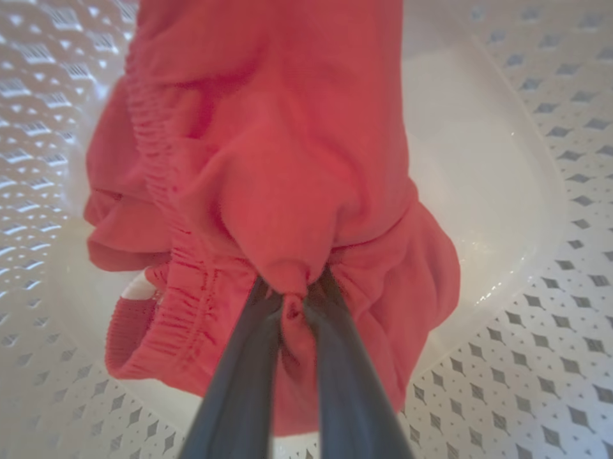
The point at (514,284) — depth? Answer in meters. roughly 0.163 meters
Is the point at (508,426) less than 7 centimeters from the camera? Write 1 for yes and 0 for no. 0
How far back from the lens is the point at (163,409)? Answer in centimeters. roughly 19.8 centimeters
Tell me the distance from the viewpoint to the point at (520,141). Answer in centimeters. roughly 12.9 centimeters
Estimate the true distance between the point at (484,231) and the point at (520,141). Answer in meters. roughly 0.053 meters
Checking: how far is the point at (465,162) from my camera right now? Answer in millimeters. roughly 156 millimeters
